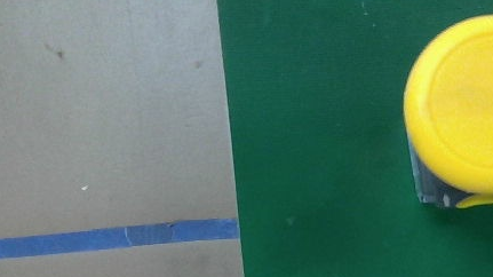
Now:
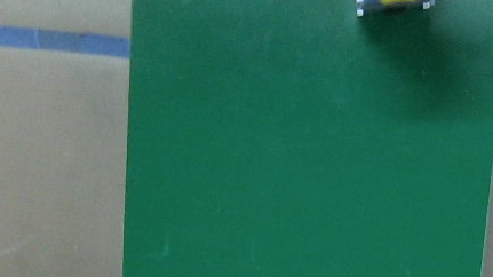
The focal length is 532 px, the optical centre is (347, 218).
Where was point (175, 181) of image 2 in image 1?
out of view
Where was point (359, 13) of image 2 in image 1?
moved
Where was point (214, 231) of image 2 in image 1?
out of view
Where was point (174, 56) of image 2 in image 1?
[289, 259]
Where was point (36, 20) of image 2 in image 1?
[124, 217]
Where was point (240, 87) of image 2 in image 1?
out of view
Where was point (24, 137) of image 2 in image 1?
out of view
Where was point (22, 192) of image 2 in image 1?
out of view
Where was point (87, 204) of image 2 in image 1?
out of view
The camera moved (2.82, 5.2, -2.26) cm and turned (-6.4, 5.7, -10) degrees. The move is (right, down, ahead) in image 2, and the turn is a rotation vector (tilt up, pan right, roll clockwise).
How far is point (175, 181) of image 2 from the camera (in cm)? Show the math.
Same point in image 1: out of view, so can't triangulate
Depth by eye ~ 21.5 cm
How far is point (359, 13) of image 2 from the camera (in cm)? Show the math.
Same point in image 1: it moved, so can't triangulate
Depth by eye ~ 20.7 cm
